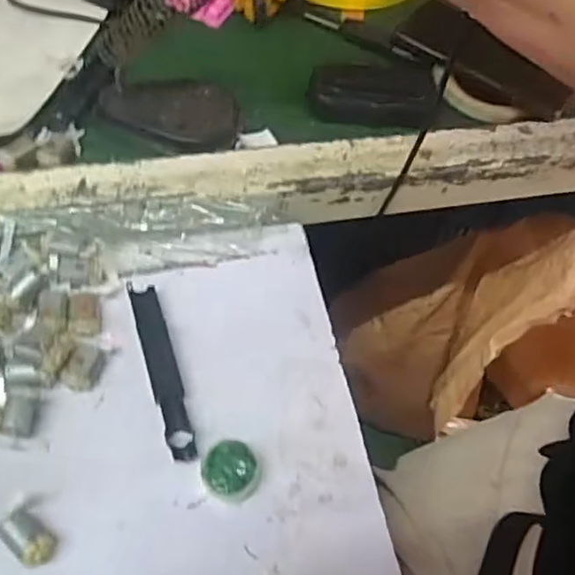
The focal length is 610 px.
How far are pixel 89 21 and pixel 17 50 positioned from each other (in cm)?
7.0

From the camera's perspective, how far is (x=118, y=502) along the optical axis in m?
0.340

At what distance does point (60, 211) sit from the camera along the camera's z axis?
0.426 m

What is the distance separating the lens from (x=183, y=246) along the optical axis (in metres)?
0.435

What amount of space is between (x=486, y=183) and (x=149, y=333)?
1.003 ft

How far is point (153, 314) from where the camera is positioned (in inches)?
15.75

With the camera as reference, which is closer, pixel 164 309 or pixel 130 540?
pixel 130 540

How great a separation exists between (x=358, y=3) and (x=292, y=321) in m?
0.361

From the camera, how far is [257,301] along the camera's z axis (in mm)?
418

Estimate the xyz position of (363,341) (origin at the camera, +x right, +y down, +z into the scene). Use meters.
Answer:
(0.107, 0.081, 0.883)

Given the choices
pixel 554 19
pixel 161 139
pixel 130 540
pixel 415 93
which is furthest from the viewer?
pixel 415 93

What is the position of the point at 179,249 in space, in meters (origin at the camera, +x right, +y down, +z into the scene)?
(-0.078, -0.026, 0.433)

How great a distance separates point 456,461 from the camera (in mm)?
468

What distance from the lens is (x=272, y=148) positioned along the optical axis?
48.3 cm

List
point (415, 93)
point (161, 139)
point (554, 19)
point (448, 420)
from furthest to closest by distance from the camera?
point (448, 420) > point (415, 93) > point (161, 139) > point (554, 19)

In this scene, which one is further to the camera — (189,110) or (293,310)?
(189,110)

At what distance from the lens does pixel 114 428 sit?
1.189 feet

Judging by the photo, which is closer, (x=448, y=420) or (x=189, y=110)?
(x=189, y=110)

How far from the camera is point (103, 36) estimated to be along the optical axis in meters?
0.545

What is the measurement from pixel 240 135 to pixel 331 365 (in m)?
0.208

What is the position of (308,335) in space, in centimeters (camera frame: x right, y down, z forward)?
(1.3, 3.4, 40.8)

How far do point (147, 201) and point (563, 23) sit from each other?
286 mm
